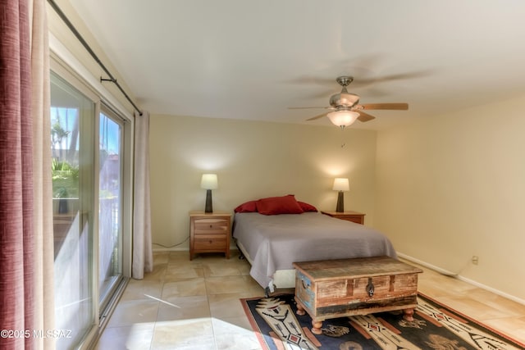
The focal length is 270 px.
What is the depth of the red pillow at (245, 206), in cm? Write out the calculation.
Edges: (234, 209), (256, 207)
True size ≈ 36.4 cm
Size in the image = √((256 − 234)² + (209 − 207)²) = 22 px
Distance = focal length × true size ÷ size in the image = 270 × 36.4 ÷ 22 = 446.7 cm
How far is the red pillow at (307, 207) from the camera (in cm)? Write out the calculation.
Edges: (298, 203), (318, 210)
True size ≈ 36.5 cm
Size in the image = √((318 − 298)² + (210 − 203)²) = 21 px
Distance = focal length × true size ÷ size in the image = 270 × 36.5 ÷ 21 = 469.3 cm
